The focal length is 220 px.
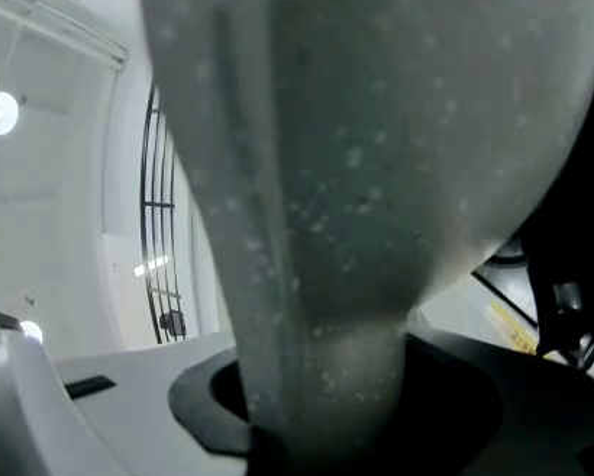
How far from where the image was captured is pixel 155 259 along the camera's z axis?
3059 millimetres

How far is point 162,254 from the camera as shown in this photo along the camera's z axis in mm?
3022

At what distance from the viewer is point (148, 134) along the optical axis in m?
2.732

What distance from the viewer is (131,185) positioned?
9.632 feet

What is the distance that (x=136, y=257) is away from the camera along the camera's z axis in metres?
3.148

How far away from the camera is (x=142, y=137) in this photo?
2765 mm

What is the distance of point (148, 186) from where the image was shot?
2.874 metres
